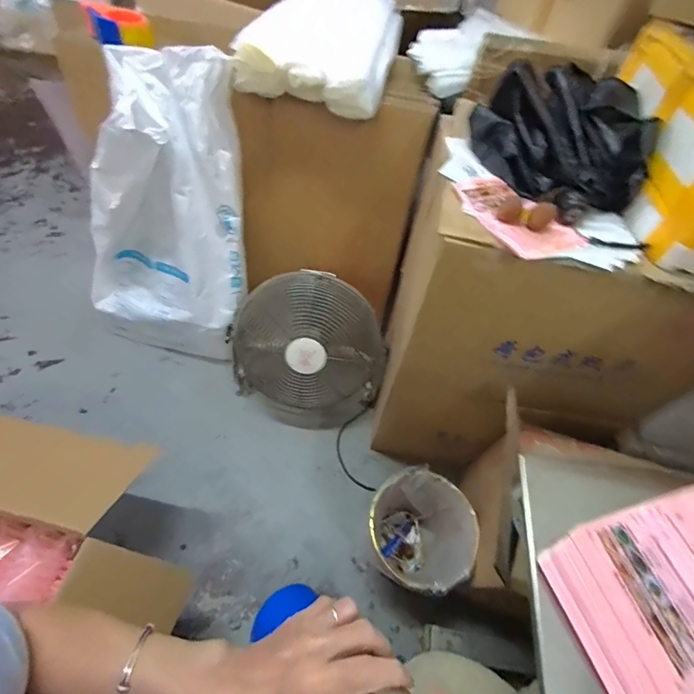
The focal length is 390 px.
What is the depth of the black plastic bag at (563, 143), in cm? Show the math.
Edge pixels: (477, 105), (632, 201)
Real span: about 25.7 cm
Span in the image = sqrt((632 - 477)^2 + (201 - 105)^2) = 182 px
Depth = focal length * real span / span in the image = 390 * 25.7 / 182 = 55.1 cm
